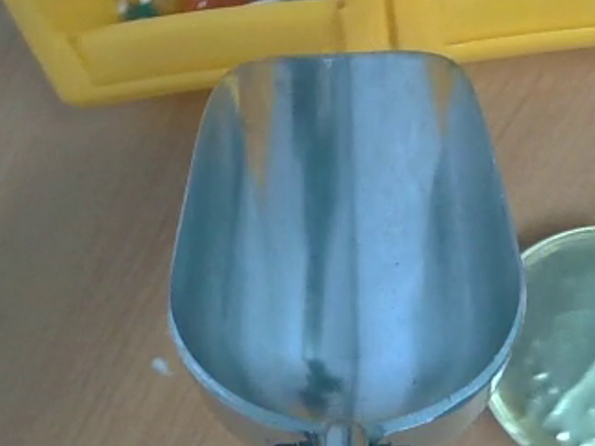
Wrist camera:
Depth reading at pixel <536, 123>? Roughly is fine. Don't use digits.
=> two hundred fifty-eight millimetres
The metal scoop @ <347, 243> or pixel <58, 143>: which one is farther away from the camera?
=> pixel <58, 143>
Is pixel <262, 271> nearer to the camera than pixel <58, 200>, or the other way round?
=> pixel <262, 271>
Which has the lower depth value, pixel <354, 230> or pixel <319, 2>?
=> pixel <354, 230>
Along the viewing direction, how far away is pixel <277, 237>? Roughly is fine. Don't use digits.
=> one hundred thirty-three millimetres
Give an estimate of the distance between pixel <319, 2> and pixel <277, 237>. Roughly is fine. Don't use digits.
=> one hundred sixteen millimetres
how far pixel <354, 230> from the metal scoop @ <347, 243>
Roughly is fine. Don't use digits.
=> three millimetres
